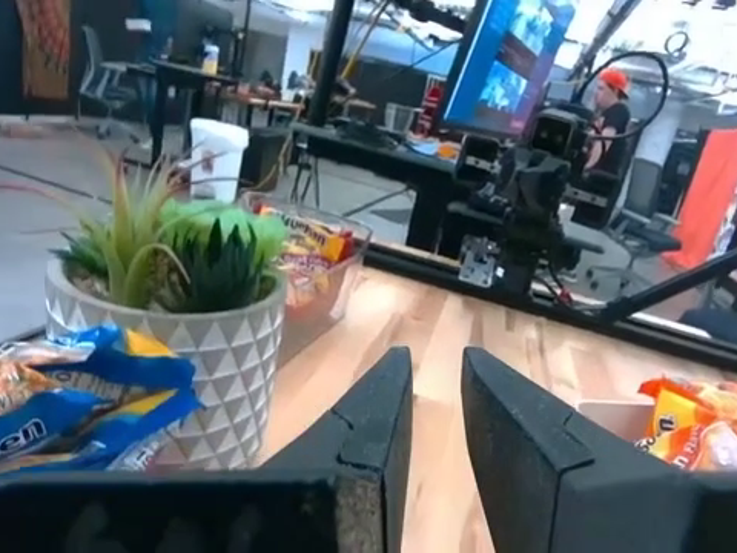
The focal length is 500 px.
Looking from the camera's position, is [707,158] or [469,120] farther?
[707,158]

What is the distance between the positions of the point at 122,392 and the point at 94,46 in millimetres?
5830

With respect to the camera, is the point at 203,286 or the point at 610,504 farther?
the point at 203,286

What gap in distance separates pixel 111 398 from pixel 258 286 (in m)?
0.111

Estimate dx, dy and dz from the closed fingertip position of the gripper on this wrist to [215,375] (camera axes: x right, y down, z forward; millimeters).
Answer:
(-96, 33, 160)

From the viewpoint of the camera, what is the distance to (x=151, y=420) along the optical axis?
206 mm

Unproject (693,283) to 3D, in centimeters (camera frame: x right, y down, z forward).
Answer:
(45.4, 1.0, 66.9)

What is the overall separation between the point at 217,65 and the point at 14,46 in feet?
6.224

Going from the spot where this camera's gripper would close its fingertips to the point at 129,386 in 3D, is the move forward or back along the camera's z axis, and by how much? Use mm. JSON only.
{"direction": "forward", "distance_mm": 104}

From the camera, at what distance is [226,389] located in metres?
0.277

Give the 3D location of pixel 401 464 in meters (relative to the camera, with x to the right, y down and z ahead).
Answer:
(0.005, 0.028, 0.073)

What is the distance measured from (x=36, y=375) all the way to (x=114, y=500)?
0.165 m

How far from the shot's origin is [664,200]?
12.897 feet

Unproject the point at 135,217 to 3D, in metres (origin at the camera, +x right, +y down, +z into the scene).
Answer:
(-0.115, -0.029, 0.252)

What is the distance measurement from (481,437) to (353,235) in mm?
539

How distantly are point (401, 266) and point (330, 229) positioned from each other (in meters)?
0.198

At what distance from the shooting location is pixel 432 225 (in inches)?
46.46

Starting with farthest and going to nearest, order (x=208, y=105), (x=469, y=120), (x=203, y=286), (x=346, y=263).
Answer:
(x=208, y=105)
(x=469, y=120)
(x=346, y=263)
(x=203, y=286)

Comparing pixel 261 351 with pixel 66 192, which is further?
pixel 66 192

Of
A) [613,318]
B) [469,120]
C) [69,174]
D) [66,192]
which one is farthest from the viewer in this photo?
[69,174]

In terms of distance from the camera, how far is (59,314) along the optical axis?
0.257 m

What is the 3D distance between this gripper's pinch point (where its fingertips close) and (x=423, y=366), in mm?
415

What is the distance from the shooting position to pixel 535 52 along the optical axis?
111.0 cm

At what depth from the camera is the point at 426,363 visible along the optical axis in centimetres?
52.4

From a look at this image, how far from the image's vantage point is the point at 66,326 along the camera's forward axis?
0.254m

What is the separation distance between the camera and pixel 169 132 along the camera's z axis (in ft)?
15.425

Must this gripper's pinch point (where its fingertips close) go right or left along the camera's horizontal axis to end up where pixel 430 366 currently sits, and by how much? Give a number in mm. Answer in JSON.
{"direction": "right", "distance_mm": 50}
